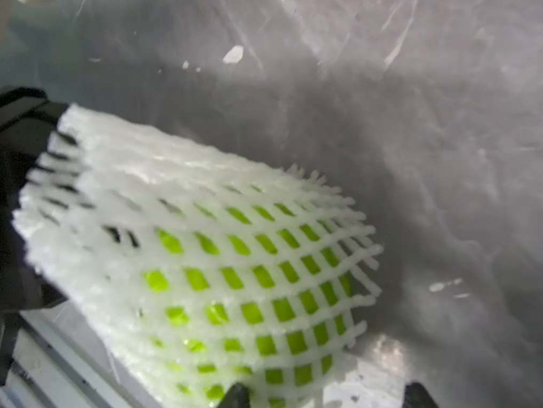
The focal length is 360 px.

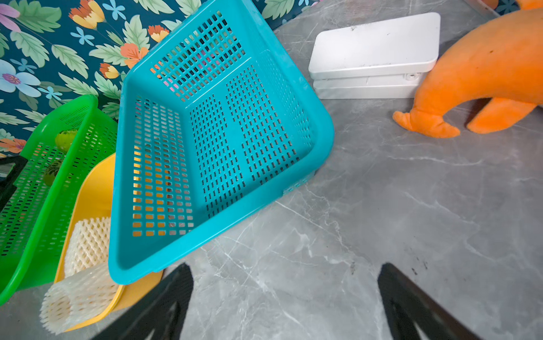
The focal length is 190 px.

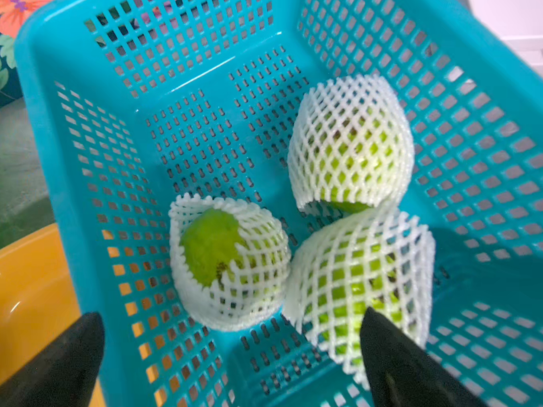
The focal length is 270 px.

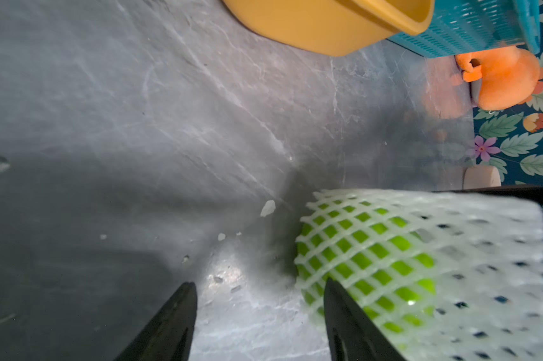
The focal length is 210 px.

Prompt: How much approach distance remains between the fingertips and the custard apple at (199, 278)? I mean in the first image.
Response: 1.2 centimetres.

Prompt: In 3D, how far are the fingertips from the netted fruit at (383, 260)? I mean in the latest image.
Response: 6.2 centimetres.

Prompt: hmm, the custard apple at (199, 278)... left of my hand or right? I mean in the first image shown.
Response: Left.

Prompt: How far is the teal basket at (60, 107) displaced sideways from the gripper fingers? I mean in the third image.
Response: 12.2 centimetres left.

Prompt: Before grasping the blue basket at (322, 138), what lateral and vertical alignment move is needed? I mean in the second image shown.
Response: 3.4 centimetres right, then 3.7 centimetres up.

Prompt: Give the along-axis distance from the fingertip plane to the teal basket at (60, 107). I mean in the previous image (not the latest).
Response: 12.4 centimetres.

